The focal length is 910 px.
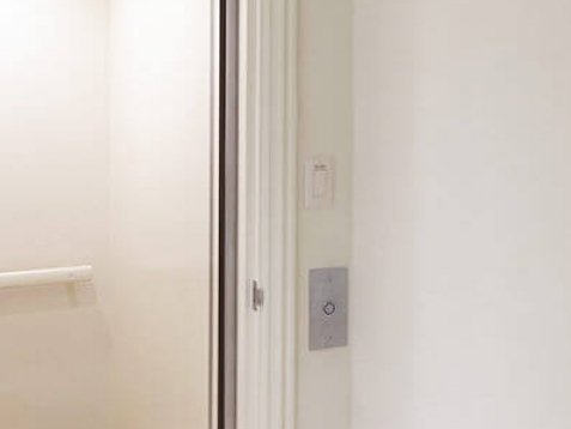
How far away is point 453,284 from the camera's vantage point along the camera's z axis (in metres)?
1.74

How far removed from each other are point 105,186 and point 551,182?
2.48 metres

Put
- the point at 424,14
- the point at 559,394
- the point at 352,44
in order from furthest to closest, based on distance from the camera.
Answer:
the point at 352,44
the point at 424,14
the point at 559,394

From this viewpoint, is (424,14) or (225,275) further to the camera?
(225,275)

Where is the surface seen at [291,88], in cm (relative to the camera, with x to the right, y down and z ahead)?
(2, -29, 207)

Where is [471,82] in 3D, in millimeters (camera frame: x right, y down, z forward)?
(350, -248, 1659)

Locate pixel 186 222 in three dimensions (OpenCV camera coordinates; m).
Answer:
(-0.27, 0.02, 2.75)

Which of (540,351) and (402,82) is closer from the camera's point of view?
(540,351)

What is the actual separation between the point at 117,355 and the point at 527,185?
2.36 metres

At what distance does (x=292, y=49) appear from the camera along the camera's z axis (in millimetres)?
2070

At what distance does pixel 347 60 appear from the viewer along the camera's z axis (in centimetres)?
214

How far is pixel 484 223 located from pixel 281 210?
59 cm

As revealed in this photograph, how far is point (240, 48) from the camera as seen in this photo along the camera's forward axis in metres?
2.15

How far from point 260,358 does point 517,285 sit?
2.53ft

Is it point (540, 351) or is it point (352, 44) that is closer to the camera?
point (540, 351)

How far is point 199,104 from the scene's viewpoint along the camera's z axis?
103 inches

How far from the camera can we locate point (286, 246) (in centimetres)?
210

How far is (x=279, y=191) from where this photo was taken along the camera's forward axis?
82.0 inches

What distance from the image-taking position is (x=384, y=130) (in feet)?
6.54

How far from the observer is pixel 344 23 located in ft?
7.00

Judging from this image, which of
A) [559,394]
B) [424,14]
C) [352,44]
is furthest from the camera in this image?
[352,44]

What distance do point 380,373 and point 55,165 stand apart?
1.96 m

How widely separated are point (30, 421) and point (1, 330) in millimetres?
359
